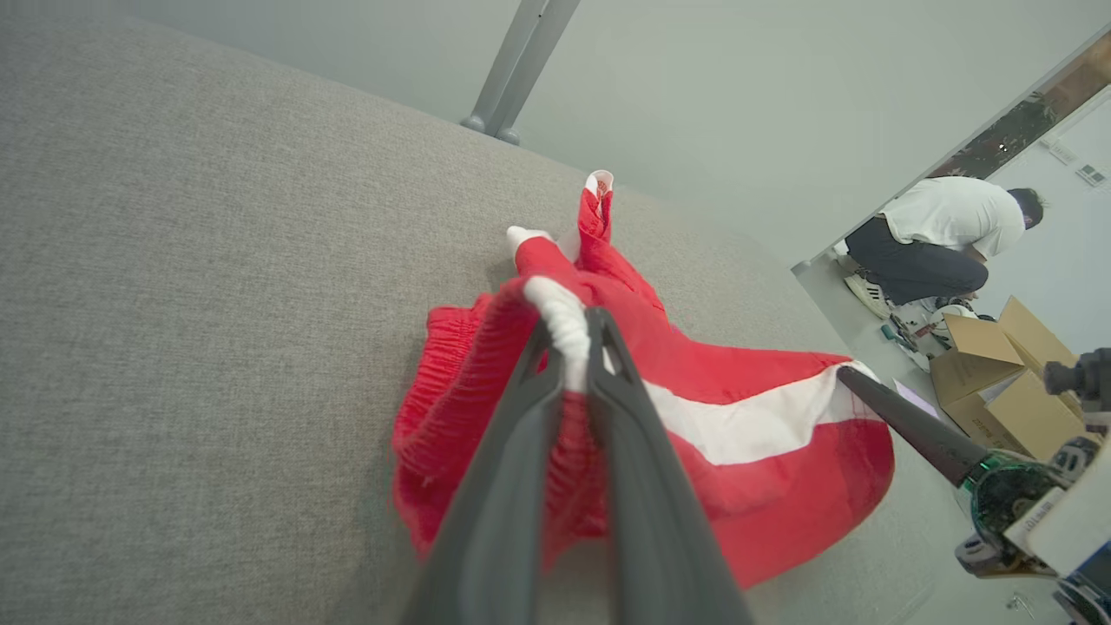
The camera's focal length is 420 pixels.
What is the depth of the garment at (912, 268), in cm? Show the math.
Physical size ≈ 34.9 cm
Edge pixels: (897, 305), (923, 242)
Apparent size = √((923 - 897)² + (305 - 242)²) = 68 px
Depth = focal length · physical size / apparent size = 420 · 34.9 / 68 = 215.6 cm
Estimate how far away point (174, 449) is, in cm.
14.4
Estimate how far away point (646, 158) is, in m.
0.830
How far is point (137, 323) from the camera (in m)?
0.160
